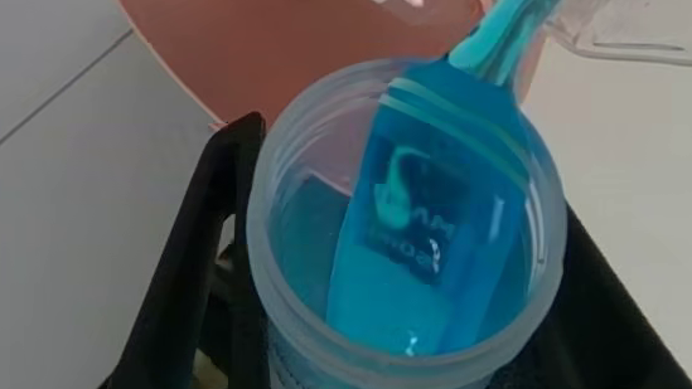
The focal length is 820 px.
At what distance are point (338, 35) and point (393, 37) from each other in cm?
2.1

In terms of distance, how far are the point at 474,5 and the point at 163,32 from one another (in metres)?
0.105

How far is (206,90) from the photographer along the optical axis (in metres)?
0.280

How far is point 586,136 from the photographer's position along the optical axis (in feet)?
0.987

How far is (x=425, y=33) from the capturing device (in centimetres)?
26.6

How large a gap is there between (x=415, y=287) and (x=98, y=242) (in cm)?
49.4

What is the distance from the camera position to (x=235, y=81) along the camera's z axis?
28.2 centimetres

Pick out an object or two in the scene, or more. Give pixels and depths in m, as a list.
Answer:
- blue tube (402, 276): 0.090 m

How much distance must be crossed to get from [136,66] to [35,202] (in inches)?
3.77

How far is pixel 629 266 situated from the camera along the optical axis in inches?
13.39

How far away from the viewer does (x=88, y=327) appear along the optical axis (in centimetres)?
61.9

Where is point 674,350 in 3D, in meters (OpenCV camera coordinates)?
(0.142, 0.068, 0.362)

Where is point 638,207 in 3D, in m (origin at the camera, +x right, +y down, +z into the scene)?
(0.109, 0.005, 0.311)

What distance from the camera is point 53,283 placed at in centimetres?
52.5

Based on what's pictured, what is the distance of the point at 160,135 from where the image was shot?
0.535 m
